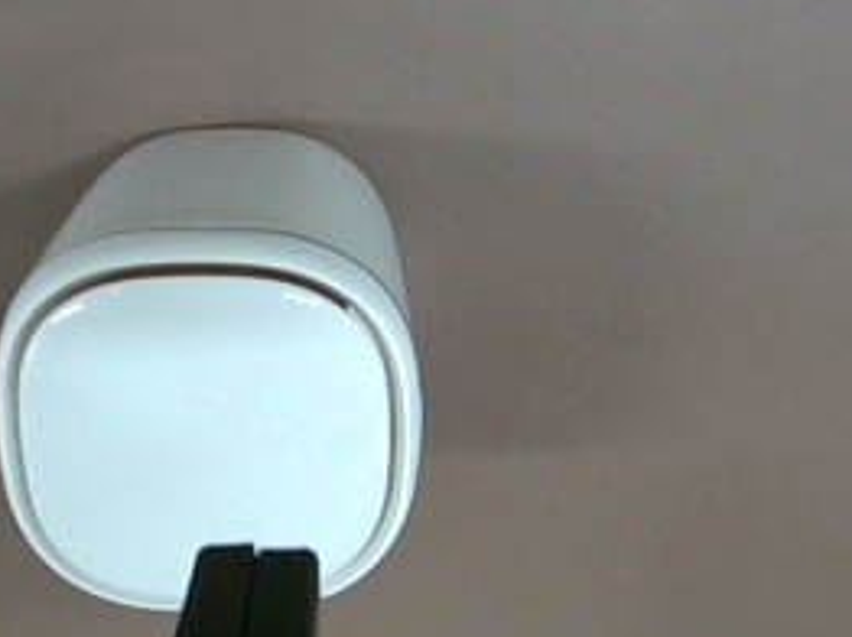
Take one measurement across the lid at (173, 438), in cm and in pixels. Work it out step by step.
Actual size ≈ 12.1 cm
Opposite edges: (18, 445), (405, 429)
Size in the image = √((405 − 18)² + (445 − 429)²) = 387 px
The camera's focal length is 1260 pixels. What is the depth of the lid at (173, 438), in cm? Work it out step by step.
Distance = focal length × actual size / size in the image = 1260 × 12.1 / 387 = 39.4 cm
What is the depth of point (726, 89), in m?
0.492
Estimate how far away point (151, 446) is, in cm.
38.9
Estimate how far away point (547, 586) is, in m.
0.570
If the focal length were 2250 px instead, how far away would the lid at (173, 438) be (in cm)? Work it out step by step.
Distance = focal length × actual size / size in the image = 2250 × 12.1 / 387 = 70.3 cm
